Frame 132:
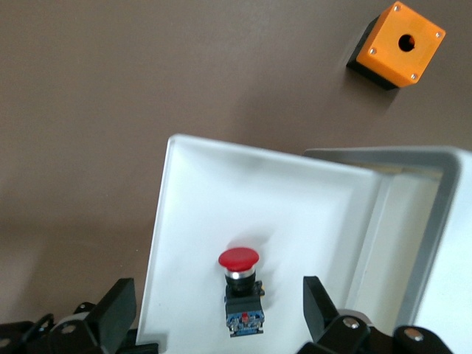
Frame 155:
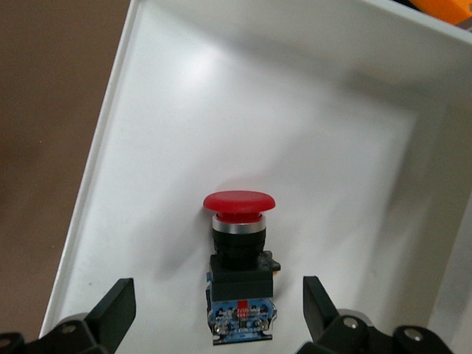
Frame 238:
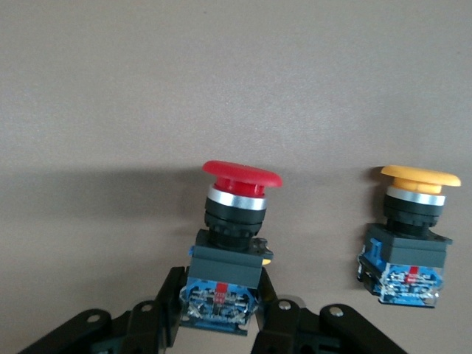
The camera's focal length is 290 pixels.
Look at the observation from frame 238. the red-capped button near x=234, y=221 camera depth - 0.126 m
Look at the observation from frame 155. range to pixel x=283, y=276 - 0.183 m
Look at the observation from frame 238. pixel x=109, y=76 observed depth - 0.162 m
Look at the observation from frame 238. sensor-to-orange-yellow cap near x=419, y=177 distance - 0.150 m
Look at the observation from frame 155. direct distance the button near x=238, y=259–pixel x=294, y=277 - 0.058 m
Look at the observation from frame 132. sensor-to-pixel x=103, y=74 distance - 0.401 m
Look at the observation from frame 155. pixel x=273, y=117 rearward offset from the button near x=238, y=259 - 0.032 m
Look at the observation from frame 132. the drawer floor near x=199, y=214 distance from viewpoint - 0.277 m
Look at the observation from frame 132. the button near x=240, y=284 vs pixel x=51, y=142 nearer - The button near x=240, y=284
